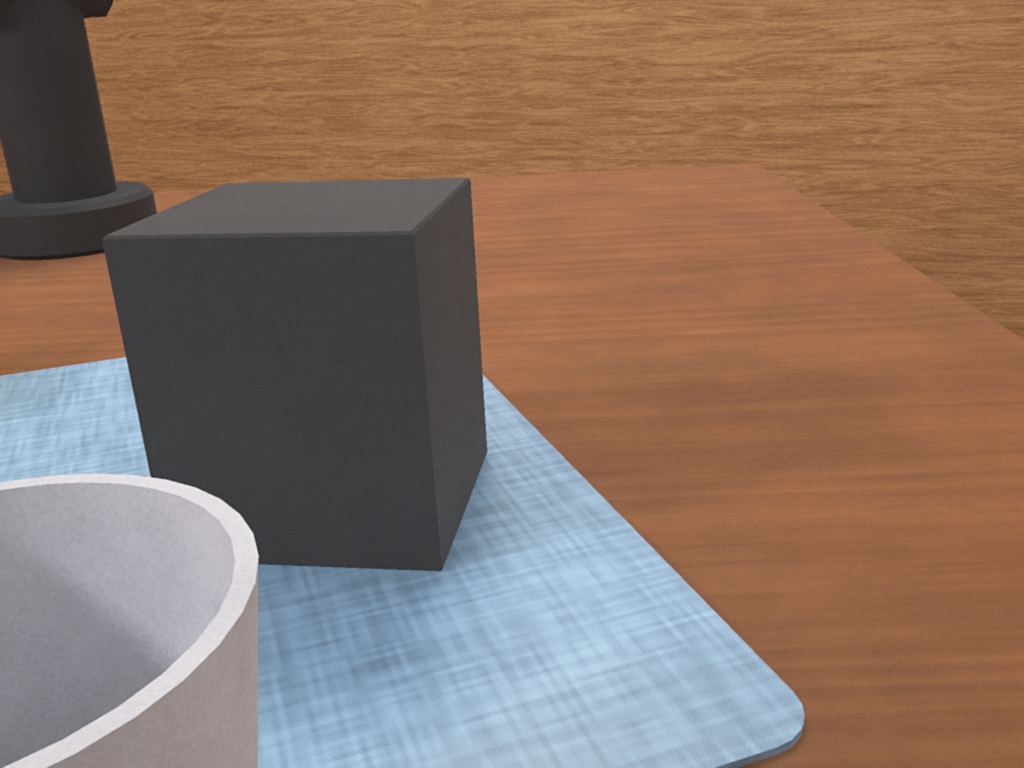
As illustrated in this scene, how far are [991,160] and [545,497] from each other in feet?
8.96

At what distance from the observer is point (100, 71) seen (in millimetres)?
3336

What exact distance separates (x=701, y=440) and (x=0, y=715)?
0.803 feet

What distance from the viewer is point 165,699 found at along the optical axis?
0.10 meters

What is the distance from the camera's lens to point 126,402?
40.3 centimetres

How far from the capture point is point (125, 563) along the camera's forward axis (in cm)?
15.6

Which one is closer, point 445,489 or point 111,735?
point 111,735

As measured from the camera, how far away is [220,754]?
118 millimetres

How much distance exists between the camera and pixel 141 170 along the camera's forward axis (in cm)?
343.3

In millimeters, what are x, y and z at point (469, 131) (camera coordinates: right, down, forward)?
(-133, -789, 3029)

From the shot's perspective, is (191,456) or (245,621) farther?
(191,456)

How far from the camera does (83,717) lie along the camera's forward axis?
0.533ft

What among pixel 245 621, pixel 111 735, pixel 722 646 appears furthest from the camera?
pixel 722 646

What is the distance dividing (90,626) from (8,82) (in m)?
0.60

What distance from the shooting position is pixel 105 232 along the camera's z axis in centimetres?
66.9

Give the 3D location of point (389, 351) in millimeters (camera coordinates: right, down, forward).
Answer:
(-31, -8, 248)

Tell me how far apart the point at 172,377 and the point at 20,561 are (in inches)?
4.31
